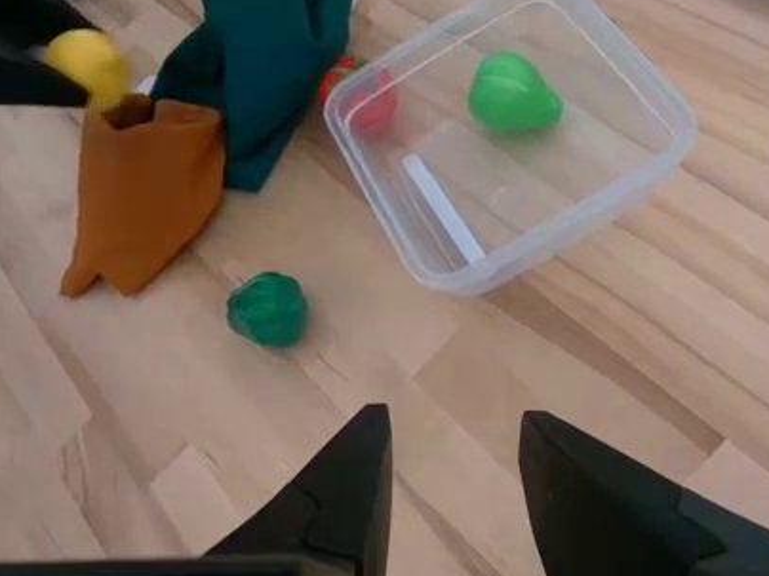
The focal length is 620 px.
If you stood in front of the camera, facing it, which way, right or left, would you turn your head to look straight at the yellow lemon?
Right.
If the photo were mistakenly rotated 180 degrees and then flipped top-to-bottom, which side of centre would the yellow lemon be on, right or left?
Right.
Suppose someone pokes the light green toy fruit at pixel (514,97) so it slides left in the picture; does it go away from the centre or toward the centre of the frame?
Toward the centre.
Assuming grippers parked at each side edge of the image and the closer one picks things up, will the left gripper pick up the light green toy fruit at pixel (514,97)?
No.
